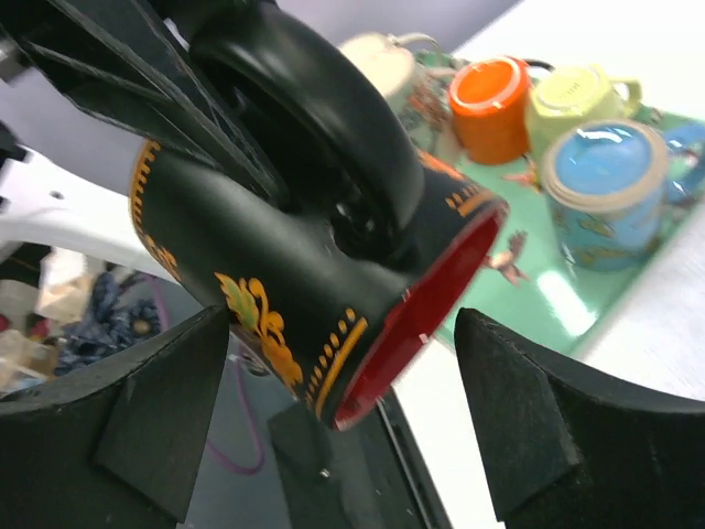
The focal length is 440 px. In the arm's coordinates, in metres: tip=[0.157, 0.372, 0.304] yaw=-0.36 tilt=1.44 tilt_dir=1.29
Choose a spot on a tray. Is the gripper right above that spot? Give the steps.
Tray: at (554, 308)
Where the gripper would land: (341, 317)
Gap right in the image ≈ 0.054 m
Gap up in the image ≈ 0.111 m
Image right, in the arm's axes = (cos(yaw), sin(yaw)) = (cos(-0.36), sin(-0.36)) = (0.936, -0.352)
Image up, in the arm's axes = (-sin(yaw), cos(yaw)) = (0.352, 0.936)
Move = gap right × image right + gap up × image up = 0.054 × (0.936, -0.352) + 0.111 × (0.352, 0.936) = (0.090, 0.085) m
Target = tip + move = (0.157, 0.372) + (0.090, 0.085) = (0.247, 0.457) m
Distance to move = √(0.090² + 0.085²) = 0.124 m
Lined up (within 0.02 m)? 0.124 ≥ 0.02, so no
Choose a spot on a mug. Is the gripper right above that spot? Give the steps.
Mug: at (610, 179)
Where the gripper would land: (341, 317)
Gap right in the image ≈ 0.117 m
Gap up in the image ≈ 0.149 m
Image right, in the arm's axes = (cos(yaw), sin(yaw)) = (cos(-0.36), sin(-0.36)) = (0.936, -0.352)
Image up, in the arm's axes = (-sin(yaw), cos(yaw)) = (0.352, 0.936)
Move = gap right × image right + gap up × image up = 0.117 × (0.936, -0.352) + 0.149 × (0.352, 0.936) = (0.162, 0.098) m
Target = tip + move = (0.157, 0.372) + (0.162, 0.098) = (0.319, 0.470) m
Distance to move = √(0.162² + 0.098²) = 0.189 m
Lined up (within 0.02 m)? 0.189 ≥ 0.02, so no
